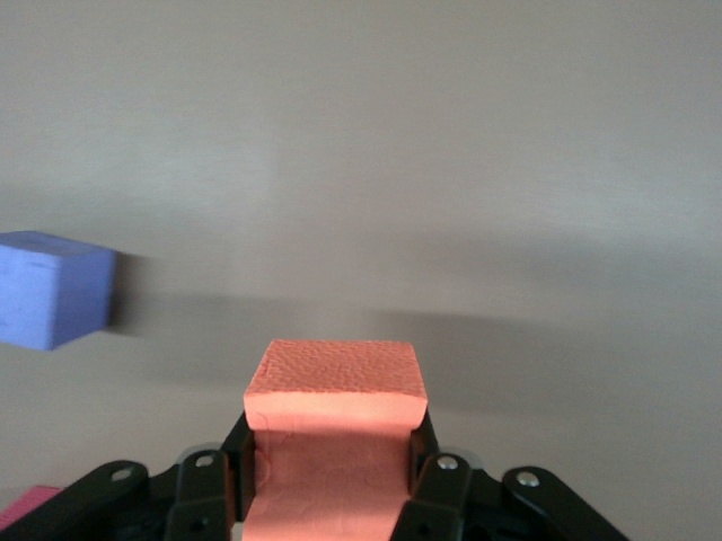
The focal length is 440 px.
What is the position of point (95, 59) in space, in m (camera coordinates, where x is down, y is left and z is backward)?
(-0.146, 0.181, -0.292)

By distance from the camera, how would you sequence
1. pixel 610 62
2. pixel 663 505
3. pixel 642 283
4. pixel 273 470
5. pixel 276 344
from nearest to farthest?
pixel 273 470
pixel 276 344
pixel 610 62
pixel 642 283
pixel 663 505

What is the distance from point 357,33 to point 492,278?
0.190 metres

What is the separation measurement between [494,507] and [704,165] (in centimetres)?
30.5

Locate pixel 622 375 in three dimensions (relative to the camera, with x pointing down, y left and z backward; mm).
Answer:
(73, -188, -317)

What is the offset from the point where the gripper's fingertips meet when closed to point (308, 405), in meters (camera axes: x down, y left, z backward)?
(-0.022, 0.007, 0.028)

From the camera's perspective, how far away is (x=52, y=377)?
32.4 centimetres

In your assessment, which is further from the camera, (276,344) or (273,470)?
(276,344)

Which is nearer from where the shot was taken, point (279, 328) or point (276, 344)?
point (276, 344)

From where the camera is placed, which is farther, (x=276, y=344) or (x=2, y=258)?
(x=2, y=258)

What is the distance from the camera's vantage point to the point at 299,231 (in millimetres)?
306

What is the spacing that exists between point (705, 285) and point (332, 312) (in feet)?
0.870

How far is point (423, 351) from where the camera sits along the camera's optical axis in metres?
0.317

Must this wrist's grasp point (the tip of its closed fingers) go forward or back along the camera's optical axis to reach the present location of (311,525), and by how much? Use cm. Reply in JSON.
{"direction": "back", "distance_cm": 2.7}

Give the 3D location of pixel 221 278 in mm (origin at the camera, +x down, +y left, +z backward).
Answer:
(3, 102, -312)

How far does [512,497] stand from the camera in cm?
10.4

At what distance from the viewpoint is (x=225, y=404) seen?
325 millimetres

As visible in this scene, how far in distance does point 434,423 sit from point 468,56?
258 millimetres

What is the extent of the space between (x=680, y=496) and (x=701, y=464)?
0.094 ft

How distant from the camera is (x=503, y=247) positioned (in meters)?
0.305

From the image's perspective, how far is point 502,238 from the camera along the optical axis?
0.998ft

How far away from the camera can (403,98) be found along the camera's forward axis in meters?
0.292

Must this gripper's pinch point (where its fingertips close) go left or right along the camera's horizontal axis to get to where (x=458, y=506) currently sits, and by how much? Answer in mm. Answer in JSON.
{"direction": "right", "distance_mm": 31}

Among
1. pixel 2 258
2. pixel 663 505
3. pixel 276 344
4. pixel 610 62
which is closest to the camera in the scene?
pixel 276 344

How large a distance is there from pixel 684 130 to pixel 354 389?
0.299 metres

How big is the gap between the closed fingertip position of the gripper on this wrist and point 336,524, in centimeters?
3.1

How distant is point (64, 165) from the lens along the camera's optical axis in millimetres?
302
